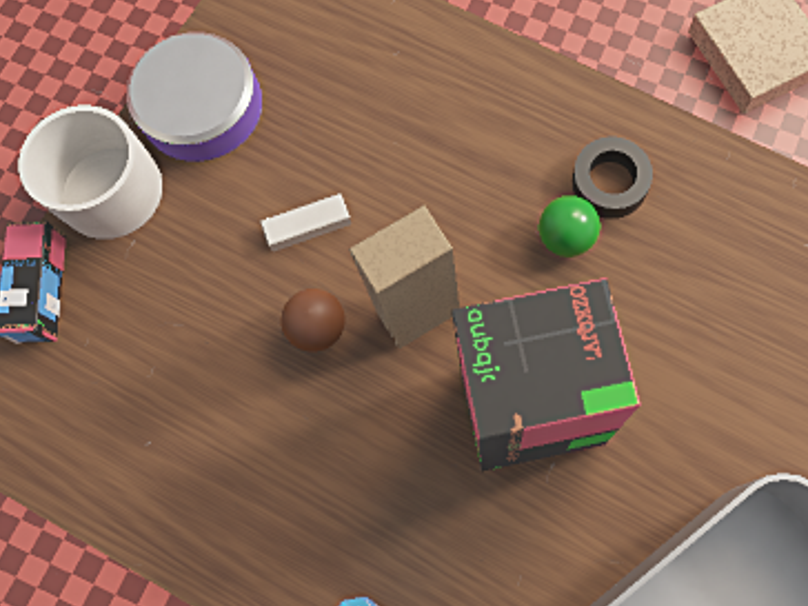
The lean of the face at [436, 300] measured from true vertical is 0°.
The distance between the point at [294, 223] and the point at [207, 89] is 10.7 centimeters.
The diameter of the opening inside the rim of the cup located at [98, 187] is 6.5 centimeters.
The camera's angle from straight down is 17°.
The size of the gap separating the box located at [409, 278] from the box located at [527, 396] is 3.3 centimeters.
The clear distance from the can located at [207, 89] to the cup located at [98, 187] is 0.7 centimeters.
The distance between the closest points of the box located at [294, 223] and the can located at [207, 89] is 6.1 centimeters.
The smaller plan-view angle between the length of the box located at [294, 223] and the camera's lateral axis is 19°.
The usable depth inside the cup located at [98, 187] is 5.2 centimeters.
